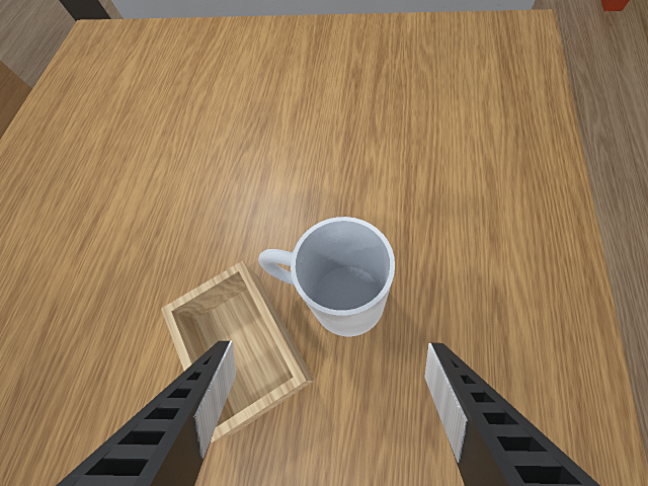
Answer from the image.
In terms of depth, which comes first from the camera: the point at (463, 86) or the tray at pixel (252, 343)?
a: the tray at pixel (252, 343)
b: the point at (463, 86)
a
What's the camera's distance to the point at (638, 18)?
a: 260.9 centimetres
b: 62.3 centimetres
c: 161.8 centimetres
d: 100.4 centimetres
c
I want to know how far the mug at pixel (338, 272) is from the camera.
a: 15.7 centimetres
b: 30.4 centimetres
b
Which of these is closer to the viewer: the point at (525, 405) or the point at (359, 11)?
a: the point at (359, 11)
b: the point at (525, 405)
b
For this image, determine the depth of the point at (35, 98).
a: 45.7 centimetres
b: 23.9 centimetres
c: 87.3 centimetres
a
